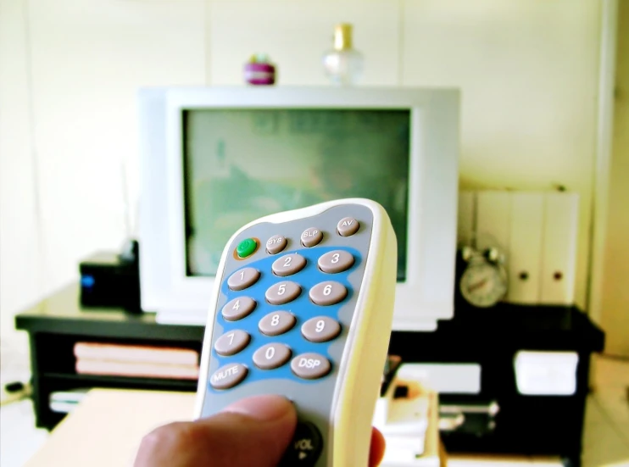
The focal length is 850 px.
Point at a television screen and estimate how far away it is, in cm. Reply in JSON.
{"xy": [288, 169], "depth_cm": 201.2}
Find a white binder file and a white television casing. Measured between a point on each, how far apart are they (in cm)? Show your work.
White binder file: at (525, 247), depth ≈ 220.9 cm
White television casing: at (423, 193), depth ≈ 199.2 cm
Offset in the image plane ≈ 31.9 cm
Depth offset = 220.9 - 199.2 = 21.7 cm
Distance = √(offset in the image plane² + depth offset²) = √(31.9² + 21.7²) = 38.6 cm
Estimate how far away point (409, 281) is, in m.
2.021
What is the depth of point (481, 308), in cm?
217.4
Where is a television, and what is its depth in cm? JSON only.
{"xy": [288, 173], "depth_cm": 201.4}
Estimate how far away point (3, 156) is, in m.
2.516
